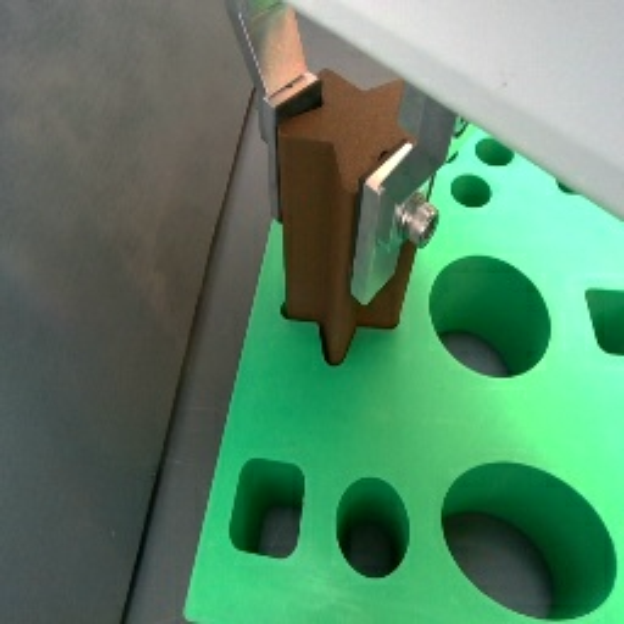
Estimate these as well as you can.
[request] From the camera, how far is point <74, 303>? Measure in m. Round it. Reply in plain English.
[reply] Maybe 0.20m.
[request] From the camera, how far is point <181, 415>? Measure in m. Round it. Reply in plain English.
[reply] Maybe 0.22m.
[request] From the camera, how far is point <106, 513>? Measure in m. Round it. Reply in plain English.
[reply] Maybe 0.18m.
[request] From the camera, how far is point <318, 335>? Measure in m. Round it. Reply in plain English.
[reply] Maybe 0.18m.
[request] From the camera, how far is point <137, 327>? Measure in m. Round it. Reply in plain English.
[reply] Maybe 0.22m.
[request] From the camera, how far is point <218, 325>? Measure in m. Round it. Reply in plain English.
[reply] Maybe 0.25m.
